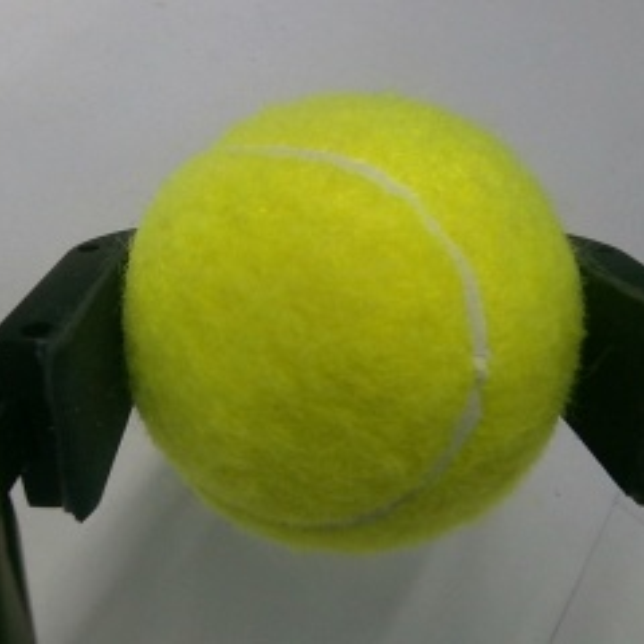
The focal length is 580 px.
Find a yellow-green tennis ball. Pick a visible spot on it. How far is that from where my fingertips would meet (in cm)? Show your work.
Where the fingertips would meet: pixel (326, 296), depth ≈ 10.8 cm
Yellow-green tennis ball: pixel (352, 312), depth ≈ 7.2 cm
Ahead = object depth − fingertip depth = 7.2 − 10.8 = -3.6 cm
Right of the fingertips ≈ 0.2 cm
Down from the fingertips ≈ 0.3 cm
Straight-line distance = √(ahead² + right² + down²) = √((-3.6)² + 0.2² + 0.3²) = 3.6 cm
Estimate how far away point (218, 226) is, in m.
0.078
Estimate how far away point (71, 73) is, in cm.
18.7
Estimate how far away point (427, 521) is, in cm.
8.2
